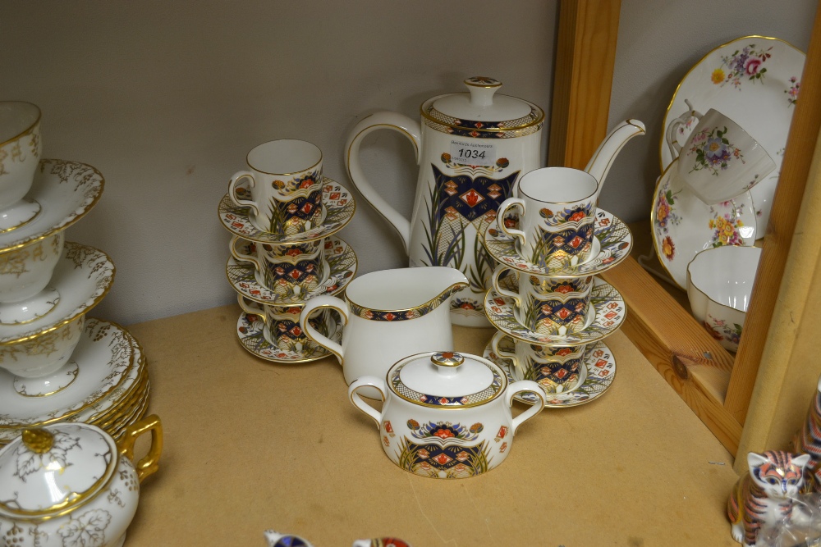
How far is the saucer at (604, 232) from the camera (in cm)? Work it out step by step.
Endpoints: (489, 254), (632, 236)
Actual size ≈ 15.0 cm
Size in pixels = √((632 − 489)² + (254 − 236)²) = 144 px
Focal length ≈ 780 px
Distance from the camera = focal length × actual size ÷ size in pixels = 780 × 15.0 ÷ 144 = 81.2 cm
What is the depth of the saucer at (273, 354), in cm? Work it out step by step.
Endpoints: (239, 315), (326, 358)
Actual size ≈ 11.5 cm
Size in pixels = √((326 − 239)² + (358 − 315)²) = 97 px
Distance from the camera = focal length × actual size ÷ size in pixels = 780 × 11.5 ÷ 97 = 92.5 cm
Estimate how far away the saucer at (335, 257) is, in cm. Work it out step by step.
Endpoints: (225, 272), (357, 269)
Actual size ≈ 15.5 cm
Size in pixels = √((357 − 225)² + (272 − 269)²) = 132 px
Distance from the camera = focal length × actual size ÷ size in pixels = 780 × 15.5 ÷ 132 = 91.6 cm
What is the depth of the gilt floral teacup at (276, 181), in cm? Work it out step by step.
Endpoints: (228, 187), (322, 187)
Actual size ≈ 10.2 cm
Size in pixels = 322 − 228 = 94 px
Distance from the camera = focal length × actual size ÷ size in pixels = 780 × 10.2 ÷ 94 = 84.6 cm
